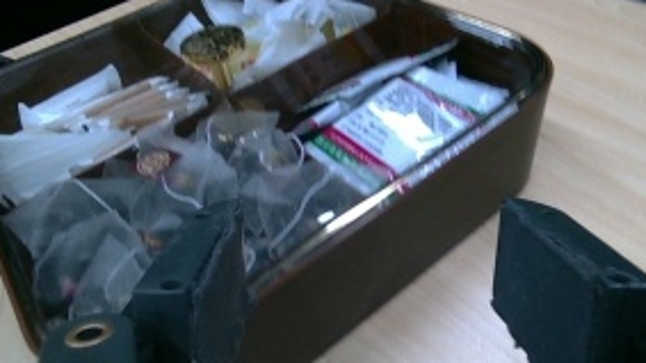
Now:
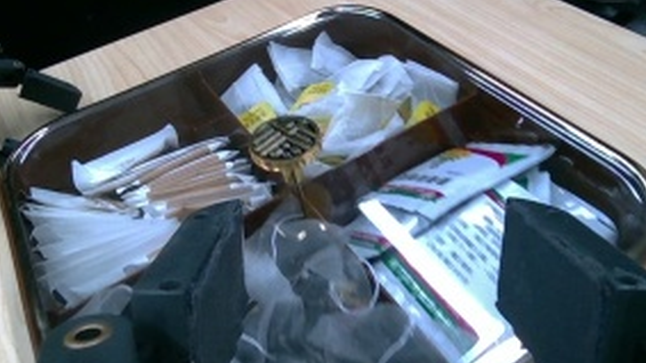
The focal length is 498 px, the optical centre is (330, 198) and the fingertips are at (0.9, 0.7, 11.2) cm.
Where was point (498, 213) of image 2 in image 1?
[410, 90]
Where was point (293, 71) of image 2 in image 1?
[226, 17]
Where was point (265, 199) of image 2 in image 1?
[201, 106]
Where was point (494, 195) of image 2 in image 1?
[407, 78]
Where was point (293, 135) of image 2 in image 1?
[219, 36]
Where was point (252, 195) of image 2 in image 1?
[188, 103]
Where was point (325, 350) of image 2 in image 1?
[256, 200]
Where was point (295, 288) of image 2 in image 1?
[229, 162]
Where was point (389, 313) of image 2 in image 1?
[312, 167]
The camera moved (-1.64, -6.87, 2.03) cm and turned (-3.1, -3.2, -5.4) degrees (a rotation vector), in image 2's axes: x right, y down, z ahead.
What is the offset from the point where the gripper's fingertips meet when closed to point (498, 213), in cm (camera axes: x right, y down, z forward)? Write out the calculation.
In image 1: (410, 90)
Lens distortion: small
Corrected for the turn = (410, 90) rotated by (3.1, 3.2, 5.4) degrees = (451, 70)
Shift in y = 70 - 213 = -143 px
Pixels from centre = 70 - 198 = -128 px
Depth = (focal length * move down - pixels from centre * move ahead) / shift = (498 * (-6.87) - (-128) * 2.03) / (-143) = (-3421.26 - (-259.84)) / (-143) = -3161.42 / (-143) = 22.1 cm
Right of the camera = (x - centre x) * depth / focal length = (498 - 330) * 22.1 / 498 = 7.5 cm
Down from the camera = (y - centre y) * depth / focal length = (213 - 198) * 22.1 / 498 = 0.7 cm
Offset = (right, down, depth) - fingertips = (7.5, 0.7, 22.1) - (0.9, 0.7, 11.2) = (6.6, 0.0, 10.9) cm
Between the fingers? no
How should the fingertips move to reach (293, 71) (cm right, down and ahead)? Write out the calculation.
In image 1: (226, 17)
Lens distortion: small
Corrected for the turn = (226, 17) rotated by (3.1, 3.2, 5.4) degrees = (272, -20)
Shift in y = -20 - 71 = -91 px
Pixels from centre = -20 - 198 = -218 px
Depth = (focal length * move down - pixels from centre * move ahead) / shift = (498 * (-6.87) - (-218) * 2.03) / (-91) = (-3421.26 - (-442.54)) / (-91) = -2978.72 / (-91) = 32.7 cm
Right of the camera = (x - centre x) * depth / focal length = (293 - 330) * 32.7 / 498 = -2.4 cm
Down from the camera = (y - centre y) * depth / focal length = (71 - 198) * 32.7 / 498 = -8.3 cm
Offset = (right, down, depth) - fingertips = (-2.4, -8.3, 32.7) - (0.9, 0.7, 11.2) = (-3.3, -9.0, 21.5) cm
Between the fingers? no
